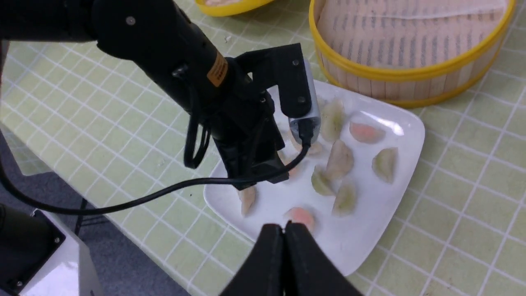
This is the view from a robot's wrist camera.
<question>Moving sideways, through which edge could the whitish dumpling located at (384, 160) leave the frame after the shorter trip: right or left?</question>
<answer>right</answer>
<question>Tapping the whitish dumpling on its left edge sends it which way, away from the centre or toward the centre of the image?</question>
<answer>away from the centre</answer>
